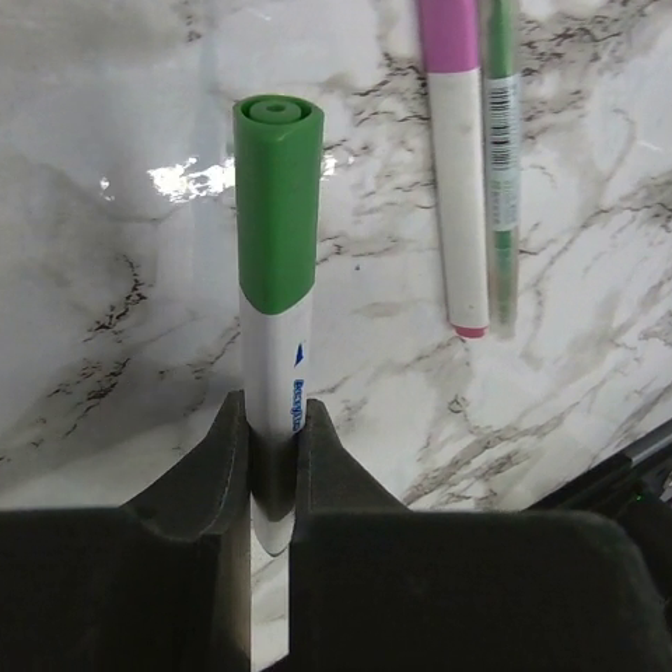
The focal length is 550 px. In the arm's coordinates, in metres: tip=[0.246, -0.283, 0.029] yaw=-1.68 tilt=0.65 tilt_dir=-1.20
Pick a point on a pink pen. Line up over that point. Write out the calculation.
Pink pen: at (461, 147)
Spot straight below the gripper: (259, 383)
Error right in the picture ≈ 0.060 m
Error up in the picture ≈ 0.060 m
Picture right, in the arm's axes = (cos(yaw), sin(yaw)) = (cos(-1.68), sin(-1.68)) = (-0.109, -0.994)
Picture up, in the arm's axes = (-sin(yaw), cos(yaw)) = (0.994, -0.109)
Move = error right × picture right + error up × picture up = 0.060 × (-0.109, -0.994) + 0.060 × (0.994, -0.109) = (0.053, -0.066) m
New position = tip + move = (0.246, -0.283) + (0.053, -0.066) = (0.299, -0.349) m
Distance to move = √(0.053² + (-0.066)²) = 0.085 m
Lined up to begin with (within 0.02 m)? 0.085 ≥ 0.02, so no
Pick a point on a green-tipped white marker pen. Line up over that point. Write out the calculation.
Green-tipped white marker pen: at (276, 126)
Spot straight below the gripper: (259, 383)
Error right in the picture ≈ -0.022 m (measured parallel to the ground, though from here the point appears right of the landing spot)
Error up in the picture ≈ 0.083 m
Picture right, in the arm's axes = (cos(yaw), sin(yaw)) = (cos(-1.68), sin(-1.68)) = (-0.109, -0.994)
Picture up, in the arm's axes = (-sin(yaw), cos(yaw)) = (0.994, -0.109)
Move = error right × picture right + error up × picture up = -0.022 × (-0.109, -0.994) + 0.083 × (0.994, -0.109) = (0.085, 0.013) m
New position = tip + move = (0.246, -0.283) + (0.085, 0.013) = (0.331, -0.270) m
Distance to move = √(0.085² + 0.013²) = 0.086 m
Lined up to begin with (within 0.02 m)? 0.086 ≥ 0.02, so no
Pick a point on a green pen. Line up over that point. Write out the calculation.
Green pen: at (497, 70)
Spot straight below the gripper: (259, 383)
Error right in the picture ≈ 0.071 m
Error up in the picture ≈ 0.077 m
Picture right, in the arm's axes = (cos(yaw), sin(yaw)) = (cos(-1.68), sin(-1.68)) = (-0.109, -0.994)
Picture up, in the arm's axes = (-sin(yaw), cos(yaw)) = (0.994, -0.109)
Move = error right × picture right + error up × picture up = 0.071 × (-0.109, -0.994) + 0.077 × (0.994, -0.109) = (0.069, -0.079) m
New position = tip + move = (0.246, -0.283) + (0.069, -0.079) = (0.315, -0.362) m
Distance to move = √(0.069² + (-0.079)²) = 0.105 m
Lined up to begin with (within 0.02 m)? 0.105 ≥ 0.02, so no
